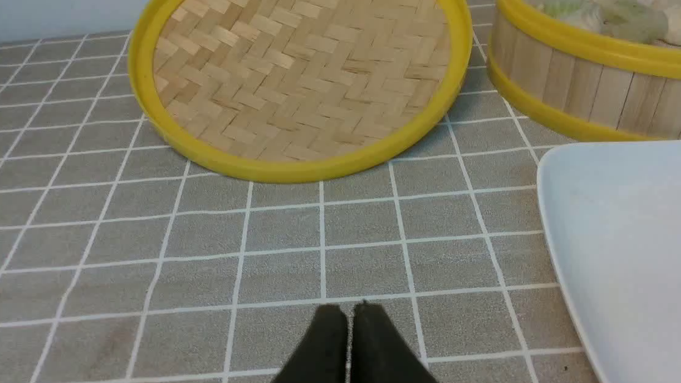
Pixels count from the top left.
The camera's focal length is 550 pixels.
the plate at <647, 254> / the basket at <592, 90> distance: 11.6 centimetres
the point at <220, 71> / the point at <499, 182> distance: 21.6 centimetres
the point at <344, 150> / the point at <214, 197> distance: 9.1 centimetres
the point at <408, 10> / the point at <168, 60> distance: 19.0 centimetres
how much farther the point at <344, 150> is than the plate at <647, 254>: 8.4 centimetres
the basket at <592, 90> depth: 35.3 centimetres
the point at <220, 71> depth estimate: 41.2 centimetres
